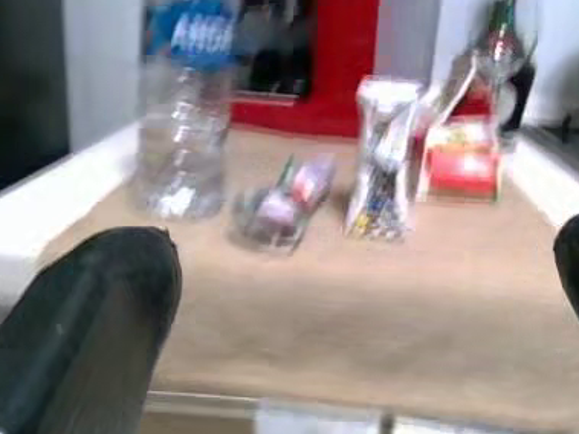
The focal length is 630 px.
The spot at pixel (28, 333) appears at a camera distance of 6.6 centimeters.
The range from the camera to the spot at pixel (506, 164) is 62.2 centimeters.
From the lens, the spot at pixel (133, 301) is about 8.2 centimeters away.
In terms of distance to the camera, between the spot at pixel (42, 217) and the spot at pixel (349, 280) the larger belongs to the spot at pixel (42, 217).
